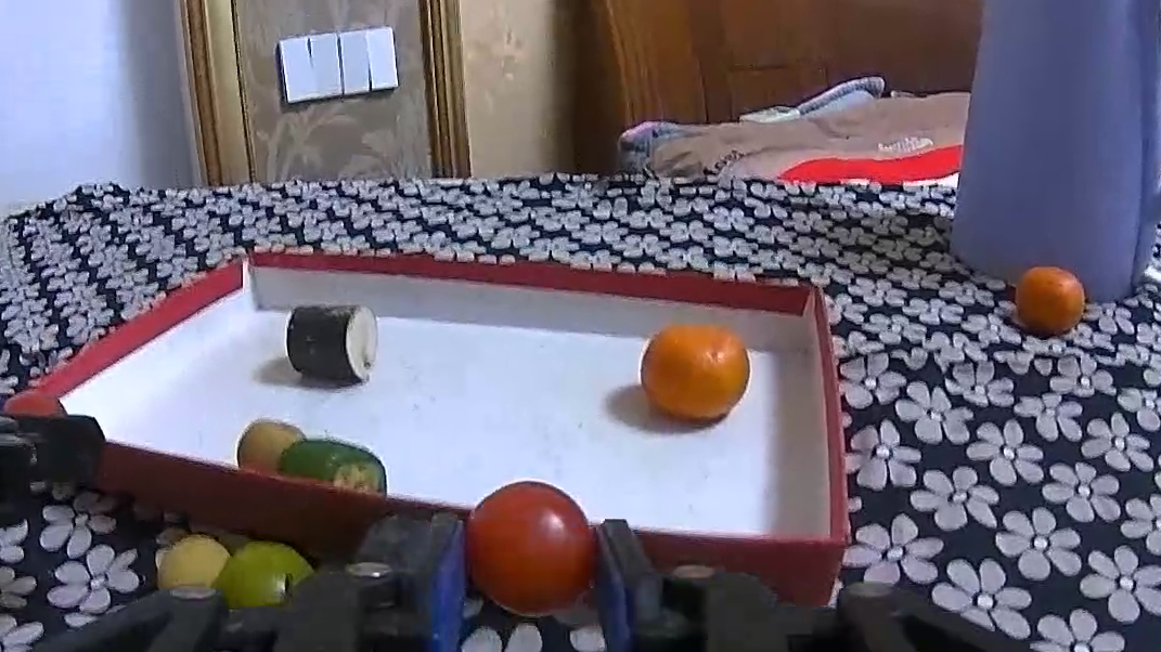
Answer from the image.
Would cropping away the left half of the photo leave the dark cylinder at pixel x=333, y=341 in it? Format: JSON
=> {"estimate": "no"}
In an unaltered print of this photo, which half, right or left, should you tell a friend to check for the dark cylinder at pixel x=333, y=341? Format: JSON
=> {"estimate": "left"}
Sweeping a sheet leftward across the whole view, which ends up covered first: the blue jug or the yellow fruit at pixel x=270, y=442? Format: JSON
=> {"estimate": "the blue jug"}
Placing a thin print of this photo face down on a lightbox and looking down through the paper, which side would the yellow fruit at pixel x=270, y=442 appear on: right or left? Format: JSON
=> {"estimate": "right"}
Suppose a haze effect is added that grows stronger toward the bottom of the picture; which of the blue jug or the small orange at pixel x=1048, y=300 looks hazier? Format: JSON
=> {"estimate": "the small orange"}
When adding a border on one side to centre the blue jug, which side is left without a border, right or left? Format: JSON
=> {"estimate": "left"}
